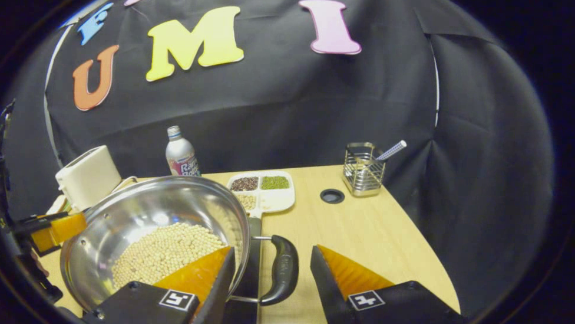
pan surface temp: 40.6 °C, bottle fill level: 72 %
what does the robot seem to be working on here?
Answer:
It looks like a food handling task with beans and a pan.
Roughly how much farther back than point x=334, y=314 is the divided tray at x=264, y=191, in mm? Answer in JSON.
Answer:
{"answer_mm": 341}
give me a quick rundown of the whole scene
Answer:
A light wooden table stands in front of a black cloth backdrop with colourful letters on it. On the table are a metal pan of pale beans, a white divided tray with different beans or grains, a bottle, and a wire basket with a utensil in it. Black gripper jaws with orange fingertips reach in from the bottom.
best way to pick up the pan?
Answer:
Grip the black handle, keep it level.
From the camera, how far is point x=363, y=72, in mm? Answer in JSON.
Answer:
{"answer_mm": 511}
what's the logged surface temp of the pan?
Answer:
The pan's surface temp is logged as 40.6 °C.
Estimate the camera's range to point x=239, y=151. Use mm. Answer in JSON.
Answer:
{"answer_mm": 614}
